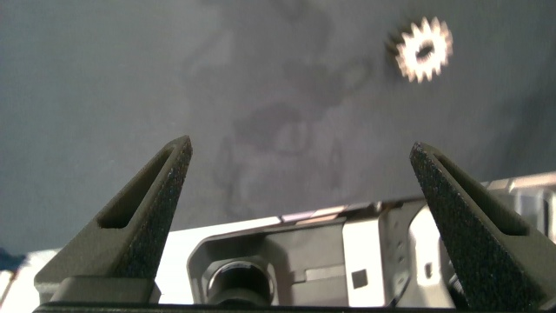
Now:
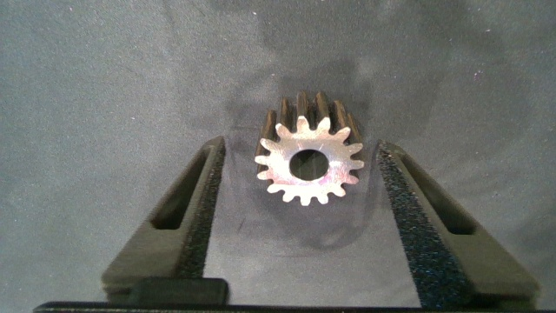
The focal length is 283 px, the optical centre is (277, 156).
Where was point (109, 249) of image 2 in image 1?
[269, 149]
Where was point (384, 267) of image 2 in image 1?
[444, 139]
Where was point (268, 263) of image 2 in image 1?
[372, 147]
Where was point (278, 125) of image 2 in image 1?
[415, 27]
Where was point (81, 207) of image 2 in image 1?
[261, 114]
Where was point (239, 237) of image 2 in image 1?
[358, 126]
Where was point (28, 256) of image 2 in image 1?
[208, 164]
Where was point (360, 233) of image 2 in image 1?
[432, 113]
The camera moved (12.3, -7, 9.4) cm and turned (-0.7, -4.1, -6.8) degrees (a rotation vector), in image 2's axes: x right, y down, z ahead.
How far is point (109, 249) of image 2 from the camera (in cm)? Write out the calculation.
Match in image 1: (269, 149)
Lens distortion: small
With the camera's turn undone = (269, 149) rotated by (0.7, 4.1, 6.8) degrees = (290, 146)
Shift in x = 290 - 109 = 181 px
Pixels from centre = 290 - 277 = 13 px
Depth = (focal length * move right - pixels from centre * move ahead) / shift = (283 * 12.3 - 13 * 9.4) / 181 = (3480.9 - 122.2) / 181 = 3358.7 / 181 = 18.6 cm
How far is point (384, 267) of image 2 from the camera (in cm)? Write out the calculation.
Match in image 1: (444, 139)
Lens distortion: small
With the camera's turn undone = (444, 139) rotated by (0.7, 4.1, 6.8) degrees = (474, 157)
Shift in y = 157 - 267 = -110 px
Pixels from centre = 157 - 156 = 1 px
Depth = (focal length * move down - pixels from centre * move ahead) / shift = (283 * (-7) - 1 * 9.4) / (-110) = (-1981 - 9.4) / (-110) = -1990.4 / (-110) = 18.1 cm
